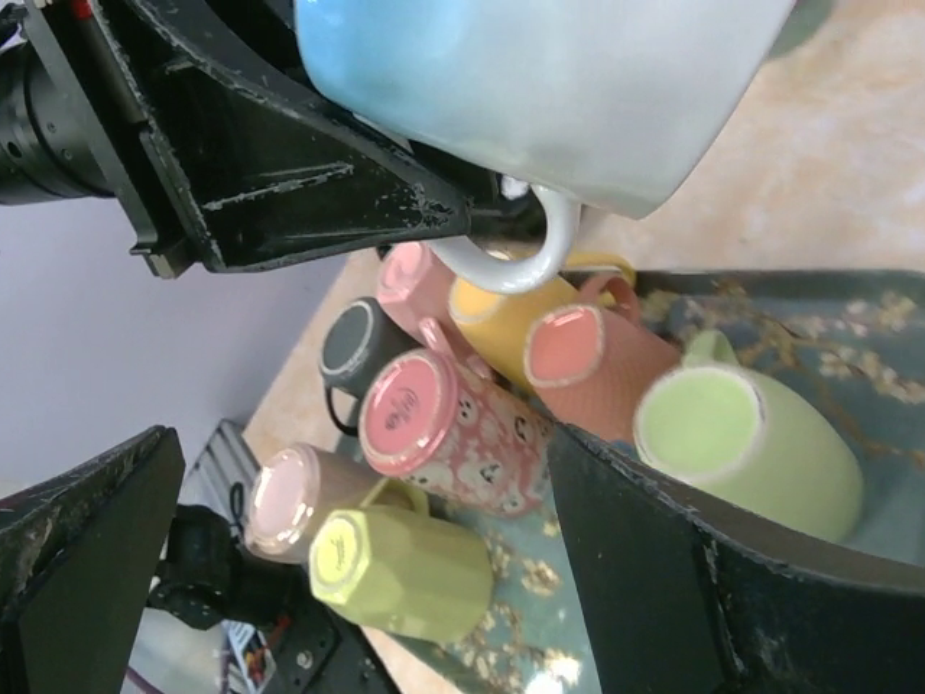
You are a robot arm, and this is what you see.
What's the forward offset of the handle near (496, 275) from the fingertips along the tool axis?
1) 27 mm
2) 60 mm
2
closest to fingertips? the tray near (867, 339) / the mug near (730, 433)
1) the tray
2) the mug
2
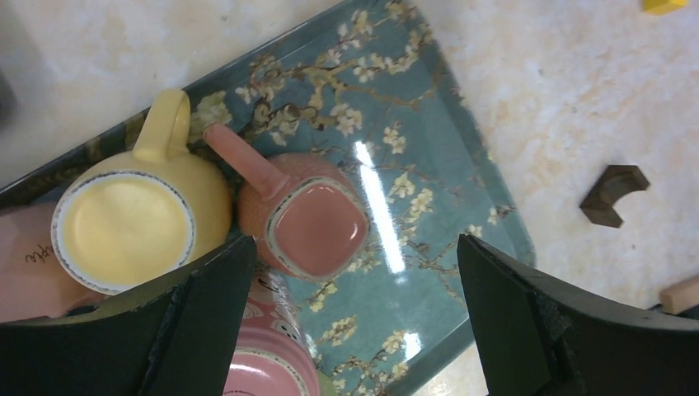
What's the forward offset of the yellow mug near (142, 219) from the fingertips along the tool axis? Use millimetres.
11 mm
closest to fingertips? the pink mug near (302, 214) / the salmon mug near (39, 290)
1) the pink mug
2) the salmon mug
1
